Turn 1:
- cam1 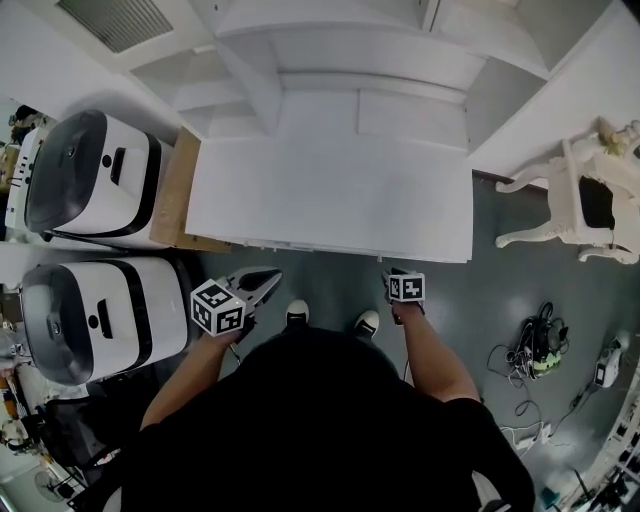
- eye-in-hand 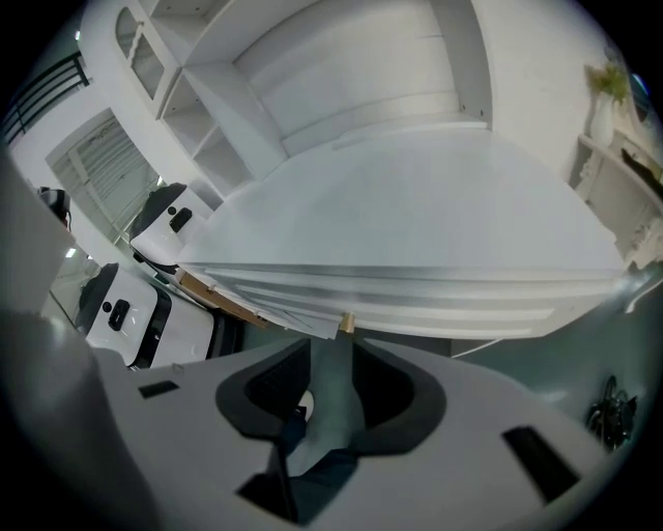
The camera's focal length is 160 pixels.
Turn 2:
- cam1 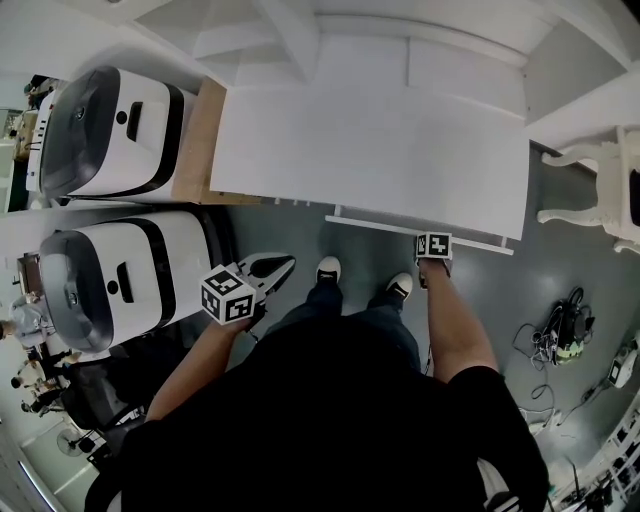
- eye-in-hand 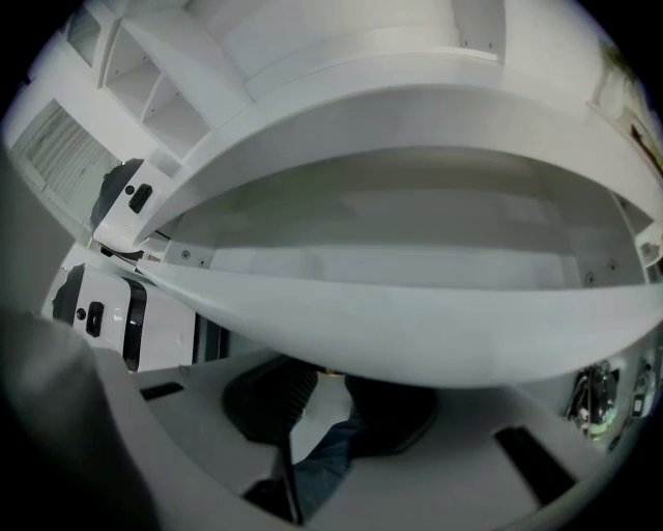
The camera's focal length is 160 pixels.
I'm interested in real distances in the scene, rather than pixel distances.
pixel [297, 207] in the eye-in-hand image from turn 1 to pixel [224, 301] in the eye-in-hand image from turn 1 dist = 82.3cm
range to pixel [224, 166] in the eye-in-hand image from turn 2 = 4.8cm
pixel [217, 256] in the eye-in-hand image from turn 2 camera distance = 22.7cm
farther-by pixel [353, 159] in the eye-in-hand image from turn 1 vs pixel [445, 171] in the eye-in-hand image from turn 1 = 12.3cm
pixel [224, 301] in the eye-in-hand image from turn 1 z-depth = 76.5cm
